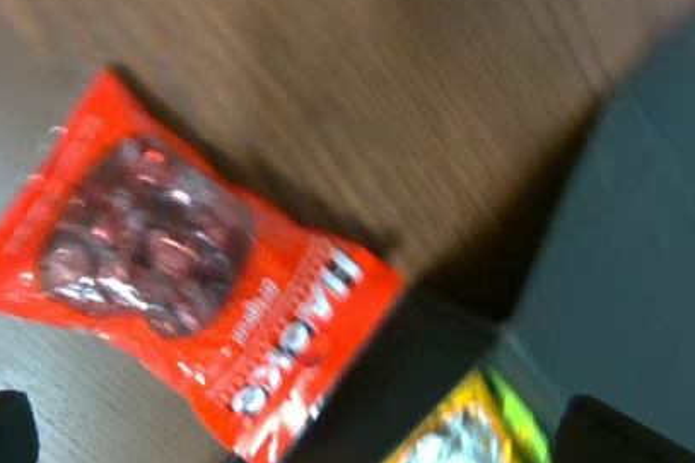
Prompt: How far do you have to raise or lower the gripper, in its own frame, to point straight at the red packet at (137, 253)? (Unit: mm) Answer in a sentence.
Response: It's 38 millimeters down.

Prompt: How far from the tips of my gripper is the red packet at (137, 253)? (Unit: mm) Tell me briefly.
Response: 148 millimeters, roughly.

